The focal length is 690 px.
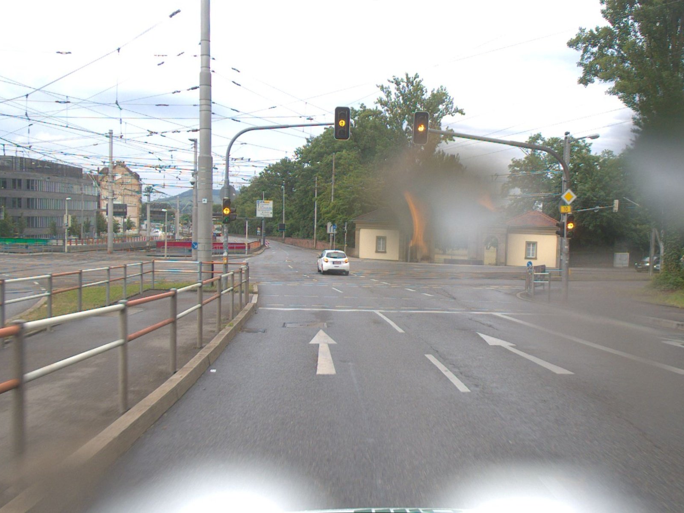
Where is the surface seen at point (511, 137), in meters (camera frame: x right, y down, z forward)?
(6.98, -4.67, 28.20)

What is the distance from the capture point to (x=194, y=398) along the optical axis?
784cm

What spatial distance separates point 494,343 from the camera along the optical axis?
12.7 m

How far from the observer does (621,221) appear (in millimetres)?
69648

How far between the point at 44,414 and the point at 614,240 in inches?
2990

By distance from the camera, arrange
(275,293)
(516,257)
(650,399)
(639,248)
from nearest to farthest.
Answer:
(650,399)
(275,293)
(516,257)
(639,248)

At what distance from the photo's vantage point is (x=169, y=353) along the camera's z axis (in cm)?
1029

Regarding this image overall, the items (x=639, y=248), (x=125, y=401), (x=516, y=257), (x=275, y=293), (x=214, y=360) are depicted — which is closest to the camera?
(x=125, y=401)

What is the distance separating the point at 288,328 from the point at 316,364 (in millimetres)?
4378

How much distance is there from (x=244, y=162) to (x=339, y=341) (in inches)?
865

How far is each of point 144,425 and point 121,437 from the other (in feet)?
1.64

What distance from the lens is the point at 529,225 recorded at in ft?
234

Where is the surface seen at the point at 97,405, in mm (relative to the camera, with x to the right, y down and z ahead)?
(-2411, 1395, 6928)

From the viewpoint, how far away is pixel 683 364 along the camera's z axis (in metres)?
10.4

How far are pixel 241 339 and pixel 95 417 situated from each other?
20.9ft

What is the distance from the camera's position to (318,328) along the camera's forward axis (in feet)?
48.2

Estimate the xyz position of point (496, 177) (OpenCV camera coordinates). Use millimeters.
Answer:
(11525, -5621, 51137)

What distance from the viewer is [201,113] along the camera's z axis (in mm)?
24568

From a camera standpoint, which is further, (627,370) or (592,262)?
(592,262)

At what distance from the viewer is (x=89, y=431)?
5.83 metres

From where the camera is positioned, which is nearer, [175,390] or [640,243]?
[175,390]

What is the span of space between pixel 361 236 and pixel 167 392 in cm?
7057

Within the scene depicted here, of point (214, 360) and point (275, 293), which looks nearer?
point (214, 360)
